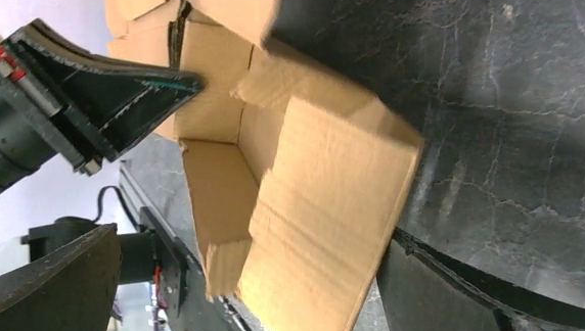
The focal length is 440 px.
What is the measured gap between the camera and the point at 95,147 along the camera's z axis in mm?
292

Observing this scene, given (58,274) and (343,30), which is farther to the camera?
(343,30)

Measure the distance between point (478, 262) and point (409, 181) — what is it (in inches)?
2.67

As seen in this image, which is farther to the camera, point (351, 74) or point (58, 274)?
point (351, 74)

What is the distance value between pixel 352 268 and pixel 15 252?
1.444ft

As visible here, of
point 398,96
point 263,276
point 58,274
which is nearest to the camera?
point 58,274

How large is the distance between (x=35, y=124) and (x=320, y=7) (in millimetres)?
188

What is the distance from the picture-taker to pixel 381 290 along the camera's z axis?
0.465ft

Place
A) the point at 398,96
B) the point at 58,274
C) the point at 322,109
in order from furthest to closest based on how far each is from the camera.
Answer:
the point at 398,96
the point at 322,109
the point at 58,274

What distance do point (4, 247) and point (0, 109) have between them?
9.67 inches

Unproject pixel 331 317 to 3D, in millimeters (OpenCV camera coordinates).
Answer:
(13, 49, 143)

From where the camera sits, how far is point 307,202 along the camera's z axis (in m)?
0.146

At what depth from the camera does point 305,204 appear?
147 millimetres

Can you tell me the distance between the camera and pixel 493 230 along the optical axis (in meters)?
0.166

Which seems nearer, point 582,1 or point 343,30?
point 582,1

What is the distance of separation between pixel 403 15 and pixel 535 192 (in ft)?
0.313

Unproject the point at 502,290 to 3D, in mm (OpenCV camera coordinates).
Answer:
(42, 25, 92)

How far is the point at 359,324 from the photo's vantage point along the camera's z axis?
229 millimetres

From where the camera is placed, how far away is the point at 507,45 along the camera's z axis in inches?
6.38

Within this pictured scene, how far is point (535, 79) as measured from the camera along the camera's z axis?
154 mm

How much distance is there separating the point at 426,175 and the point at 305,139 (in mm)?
72

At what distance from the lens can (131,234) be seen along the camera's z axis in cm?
52.9

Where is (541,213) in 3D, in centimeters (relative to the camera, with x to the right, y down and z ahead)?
(8.1, 1.6, 15.2)
